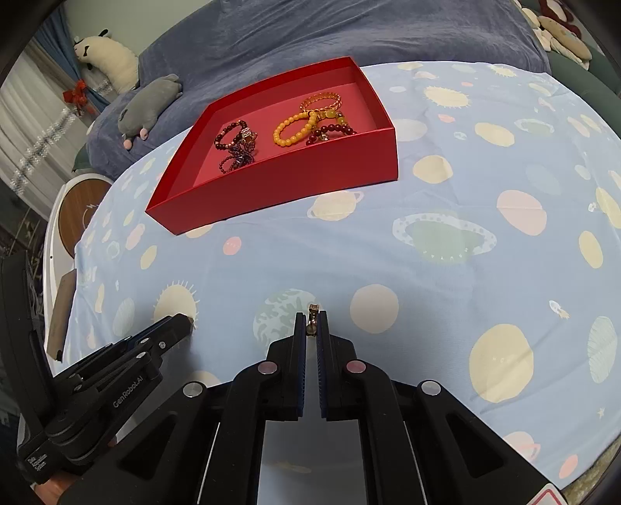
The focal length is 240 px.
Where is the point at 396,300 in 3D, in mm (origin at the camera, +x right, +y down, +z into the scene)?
(50, 23, 135)

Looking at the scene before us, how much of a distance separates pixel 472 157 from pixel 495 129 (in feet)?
0.236

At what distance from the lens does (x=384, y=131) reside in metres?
0.137

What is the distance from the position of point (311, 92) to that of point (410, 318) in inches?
13.59

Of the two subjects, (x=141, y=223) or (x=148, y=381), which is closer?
(x=148, y=381)

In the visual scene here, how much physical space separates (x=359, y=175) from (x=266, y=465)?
0.701ft

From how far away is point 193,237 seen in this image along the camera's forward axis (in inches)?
8.88

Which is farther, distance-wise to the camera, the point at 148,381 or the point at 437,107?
the point at 437,107

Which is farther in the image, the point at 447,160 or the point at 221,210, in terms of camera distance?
the point at 221,210

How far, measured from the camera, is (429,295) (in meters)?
0.129

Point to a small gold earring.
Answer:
(313, 319)

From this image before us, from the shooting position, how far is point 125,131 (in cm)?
77.0

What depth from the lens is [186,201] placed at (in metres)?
0.192

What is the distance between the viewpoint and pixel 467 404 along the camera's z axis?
0.306ft

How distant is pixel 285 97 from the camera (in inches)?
12.24

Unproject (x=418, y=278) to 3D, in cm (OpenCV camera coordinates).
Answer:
(6.5, 1.0, 13.6)

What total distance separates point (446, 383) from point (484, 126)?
0.247 meters

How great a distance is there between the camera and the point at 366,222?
167mm
